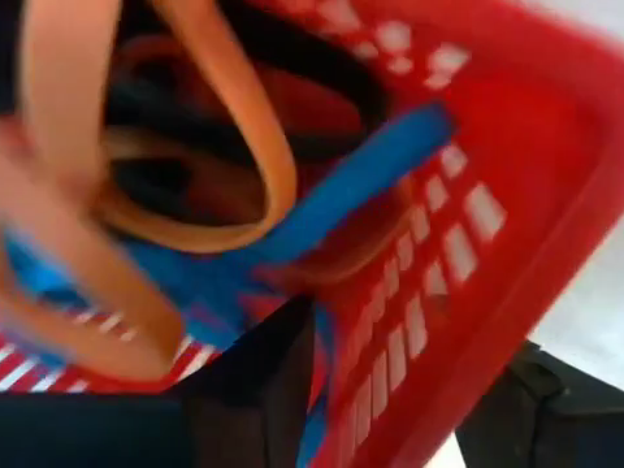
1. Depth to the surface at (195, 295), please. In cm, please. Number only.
11.2
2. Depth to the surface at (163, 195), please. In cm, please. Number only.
9.9
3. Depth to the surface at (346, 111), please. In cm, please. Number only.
9.7
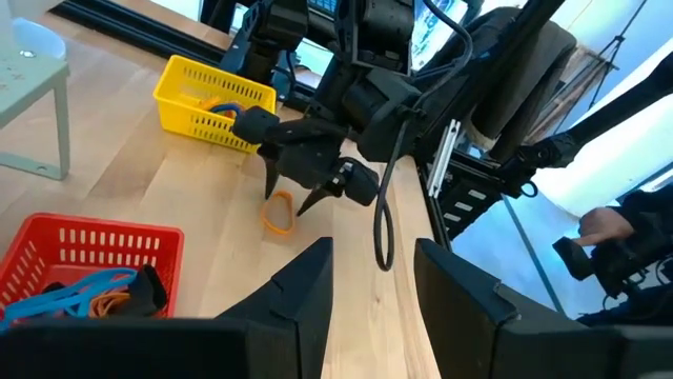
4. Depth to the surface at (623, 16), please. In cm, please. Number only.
290.3
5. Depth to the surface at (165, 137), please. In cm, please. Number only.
45.4
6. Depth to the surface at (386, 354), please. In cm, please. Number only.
38.8
